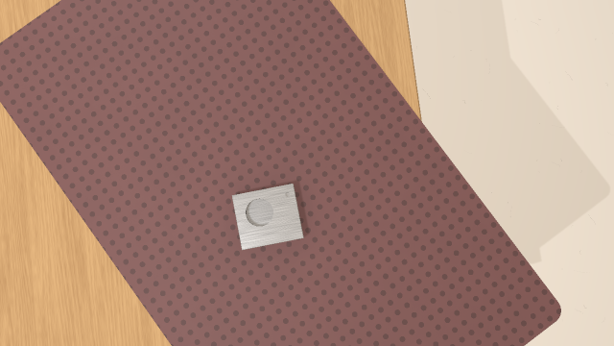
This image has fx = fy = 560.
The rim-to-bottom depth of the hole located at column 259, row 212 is 0.8 centimetres.
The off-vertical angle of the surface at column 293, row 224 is 90°.
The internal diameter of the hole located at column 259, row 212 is 3.2 centimetres.
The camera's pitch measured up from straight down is 4°.
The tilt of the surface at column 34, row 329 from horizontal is 0°.
